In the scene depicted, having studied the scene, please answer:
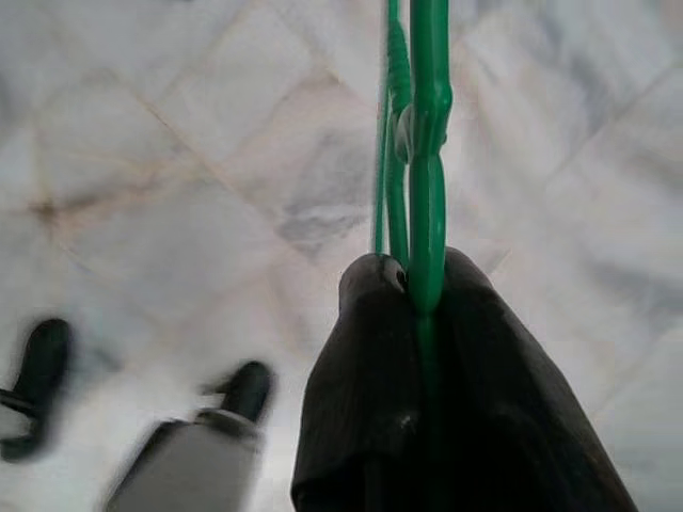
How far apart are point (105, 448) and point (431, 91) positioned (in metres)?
0.726

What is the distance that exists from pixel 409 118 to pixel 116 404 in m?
0.697

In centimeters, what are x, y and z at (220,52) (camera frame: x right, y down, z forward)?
(-19.7, -32.1, 68.9)

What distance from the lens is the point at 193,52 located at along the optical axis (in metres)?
0.686

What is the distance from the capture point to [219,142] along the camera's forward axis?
67.4 centimetres

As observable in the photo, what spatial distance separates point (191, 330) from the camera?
2.109 feet

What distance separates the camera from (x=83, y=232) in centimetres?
64.0

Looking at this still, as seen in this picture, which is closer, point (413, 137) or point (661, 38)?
point (413, 137)

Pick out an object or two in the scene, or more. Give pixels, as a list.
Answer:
- thin green hanger (427, 160)

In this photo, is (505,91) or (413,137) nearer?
(413,137)

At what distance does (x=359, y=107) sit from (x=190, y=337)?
0.447 meters

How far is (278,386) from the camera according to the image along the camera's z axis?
646 millimetres

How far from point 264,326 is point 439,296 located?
60.8 centimetres

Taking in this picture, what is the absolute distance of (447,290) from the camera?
2.72 inches

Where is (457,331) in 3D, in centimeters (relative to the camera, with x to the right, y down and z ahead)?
(1.7, 1.2, 6.3)

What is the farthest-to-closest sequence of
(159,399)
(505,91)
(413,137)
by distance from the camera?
(505,91) → (159,399) → (413,137)

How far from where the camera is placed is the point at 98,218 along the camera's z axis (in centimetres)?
64.5

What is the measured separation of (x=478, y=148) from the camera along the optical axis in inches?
28.18
